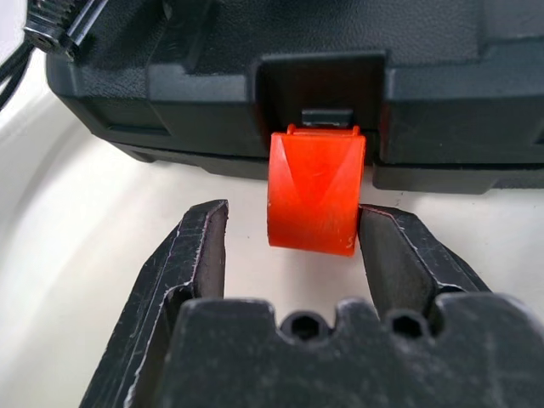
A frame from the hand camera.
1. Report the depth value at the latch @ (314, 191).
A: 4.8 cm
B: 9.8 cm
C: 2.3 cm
B: 9.8 cm
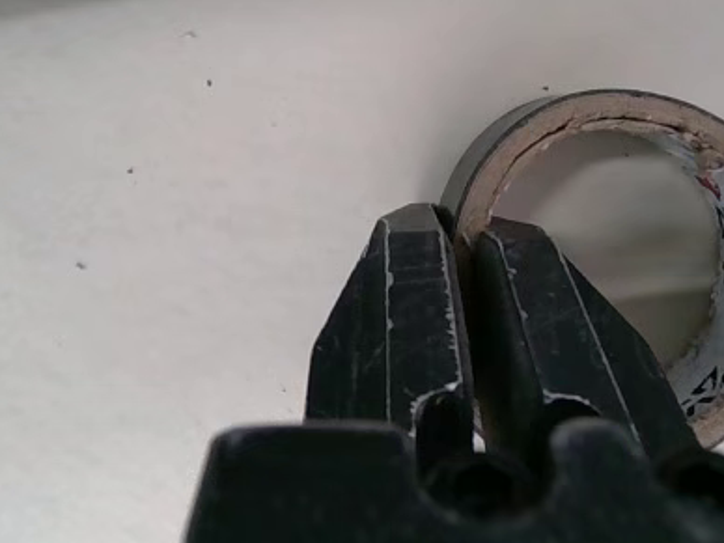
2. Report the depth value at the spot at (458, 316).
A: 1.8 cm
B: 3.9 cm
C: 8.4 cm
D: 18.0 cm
C: 8.4 cm
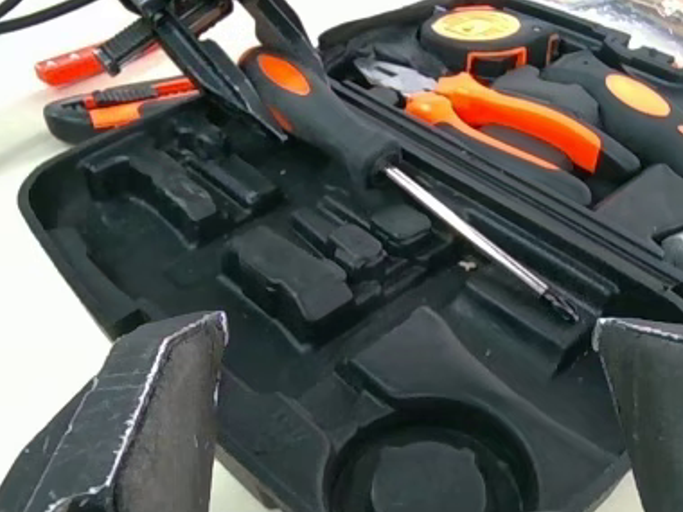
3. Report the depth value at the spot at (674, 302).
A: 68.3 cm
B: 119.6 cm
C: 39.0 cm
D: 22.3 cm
D: 22.3 cm
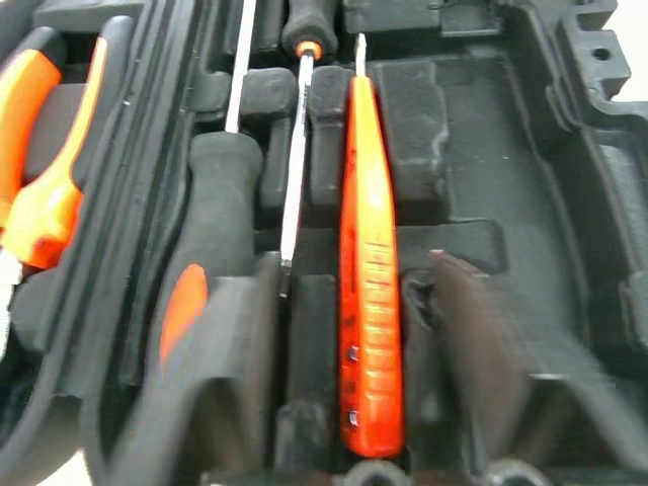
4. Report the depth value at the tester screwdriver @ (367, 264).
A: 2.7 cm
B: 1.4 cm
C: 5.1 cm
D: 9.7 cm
D: 9.7 cm
